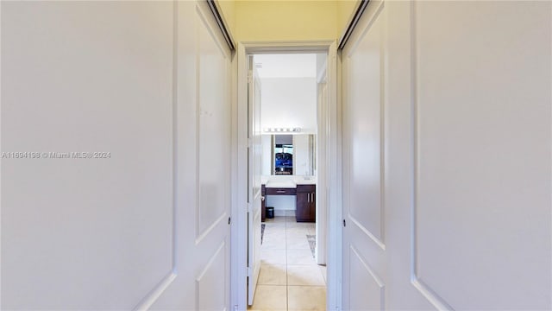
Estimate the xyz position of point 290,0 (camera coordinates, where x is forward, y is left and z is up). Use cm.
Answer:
(179, -11, 119)

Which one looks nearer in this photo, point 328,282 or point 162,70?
point 162,70

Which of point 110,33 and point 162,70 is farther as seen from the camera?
point 162,70

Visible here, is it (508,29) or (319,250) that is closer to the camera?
(508,29)

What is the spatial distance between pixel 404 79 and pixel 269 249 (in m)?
3.00

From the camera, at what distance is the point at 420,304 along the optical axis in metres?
0.75

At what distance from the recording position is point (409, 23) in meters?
0.82

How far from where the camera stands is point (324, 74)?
8.05ft

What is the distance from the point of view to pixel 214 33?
1.33m

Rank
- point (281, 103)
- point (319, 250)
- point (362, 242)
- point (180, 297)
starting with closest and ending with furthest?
point (180, 297)
point (362, 242)
point (319, 250)
point (281, 103)

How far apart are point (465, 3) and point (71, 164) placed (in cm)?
92

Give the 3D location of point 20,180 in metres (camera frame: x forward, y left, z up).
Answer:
(0.34, 0.38, -0.04)

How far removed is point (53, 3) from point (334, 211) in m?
1.73

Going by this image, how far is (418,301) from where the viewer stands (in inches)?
30.0

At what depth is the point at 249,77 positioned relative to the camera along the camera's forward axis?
1974 mm

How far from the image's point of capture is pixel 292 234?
391 cm

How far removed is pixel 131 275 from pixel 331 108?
157 cm

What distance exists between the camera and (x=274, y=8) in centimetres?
179

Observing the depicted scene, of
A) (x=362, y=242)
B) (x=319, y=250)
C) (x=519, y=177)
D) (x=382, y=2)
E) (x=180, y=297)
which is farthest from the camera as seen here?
(x=319, y=250)

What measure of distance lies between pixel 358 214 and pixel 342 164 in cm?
43

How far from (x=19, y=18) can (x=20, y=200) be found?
27 cm

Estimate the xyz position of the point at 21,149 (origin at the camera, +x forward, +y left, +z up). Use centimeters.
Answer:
(35, 38, 1)

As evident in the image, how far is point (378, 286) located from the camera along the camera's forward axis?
1.12 metres
